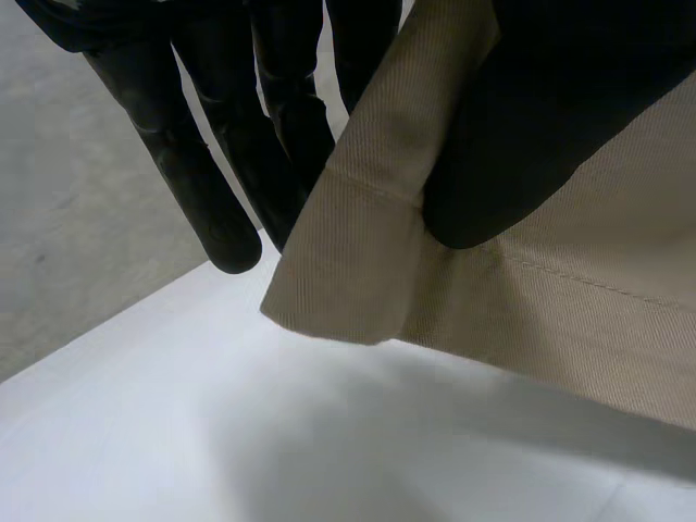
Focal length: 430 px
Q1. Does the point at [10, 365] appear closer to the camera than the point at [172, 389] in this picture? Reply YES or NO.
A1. NO

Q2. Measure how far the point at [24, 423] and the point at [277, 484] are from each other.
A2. Roughly 11 in

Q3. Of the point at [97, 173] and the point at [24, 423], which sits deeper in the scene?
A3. The point at [97, 173]

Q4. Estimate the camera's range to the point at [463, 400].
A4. Roughly 9 in

